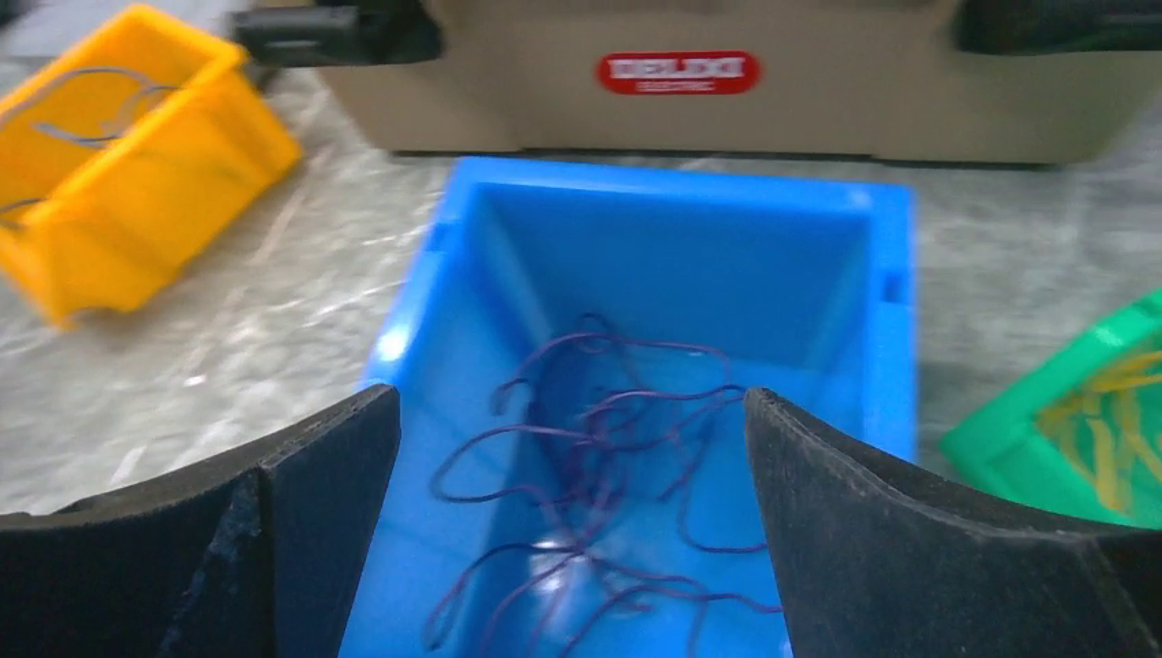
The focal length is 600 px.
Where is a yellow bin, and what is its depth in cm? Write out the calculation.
Pixel: (118, 204)
Opposite edges: (48, 66), (196, 253)
Size in pixels = sqrt((196 - 48)**2 + (253 - 66)**2) = 238 px
Actual size ~ 13.8 cm
Depth = focal length * actual size / size in pixels = 600 * 13.8 / 238 = 34.8 cm
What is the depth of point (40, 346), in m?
0.357
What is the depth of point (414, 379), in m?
0.185
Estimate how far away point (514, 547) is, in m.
0.251
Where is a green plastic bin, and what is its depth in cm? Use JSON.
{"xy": [1010, 459], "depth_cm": 20.6}
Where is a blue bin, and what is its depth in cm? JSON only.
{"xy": [752, 266], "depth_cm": 21.0}
